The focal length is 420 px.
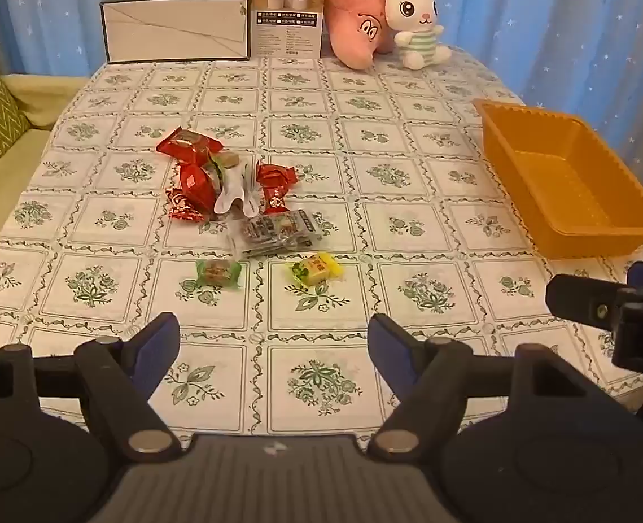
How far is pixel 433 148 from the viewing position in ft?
1.790

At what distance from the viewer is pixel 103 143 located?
0.479m

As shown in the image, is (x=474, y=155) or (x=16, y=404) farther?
(x=474, y=155)

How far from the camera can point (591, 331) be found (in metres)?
0.358

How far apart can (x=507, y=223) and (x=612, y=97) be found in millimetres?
918

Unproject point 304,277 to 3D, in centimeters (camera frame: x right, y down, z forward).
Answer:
(-1.5, 1.4, 36.4)

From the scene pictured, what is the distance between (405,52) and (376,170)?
35.4cm

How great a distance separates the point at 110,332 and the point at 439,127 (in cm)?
51.1

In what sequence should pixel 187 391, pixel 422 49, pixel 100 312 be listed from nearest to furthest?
pixel 187 391 < pixel 100 312 < pixel 422 49

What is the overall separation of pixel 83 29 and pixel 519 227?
126.7 centimetres

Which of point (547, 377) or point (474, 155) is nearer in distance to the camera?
point (547, 377)

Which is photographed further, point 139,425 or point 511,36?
point 511,36

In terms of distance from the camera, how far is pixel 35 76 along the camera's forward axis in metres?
0.997

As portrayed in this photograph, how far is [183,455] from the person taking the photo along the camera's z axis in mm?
60

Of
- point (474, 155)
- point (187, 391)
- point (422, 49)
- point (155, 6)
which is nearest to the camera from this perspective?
point (187, 391)

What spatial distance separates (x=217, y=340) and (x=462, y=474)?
0.940 feet

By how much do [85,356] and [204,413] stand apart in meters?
0.216

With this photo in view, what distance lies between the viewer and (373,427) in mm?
288

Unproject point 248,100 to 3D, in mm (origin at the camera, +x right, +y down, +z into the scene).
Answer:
(-106, -236, 583)

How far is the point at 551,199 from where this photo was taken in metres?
0.499

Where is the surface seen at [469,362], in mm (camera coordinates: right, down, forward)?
(34, 24, 91)

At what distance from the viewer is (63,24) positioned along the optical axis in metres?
0.964

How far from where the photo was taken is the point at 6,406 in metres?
0.058
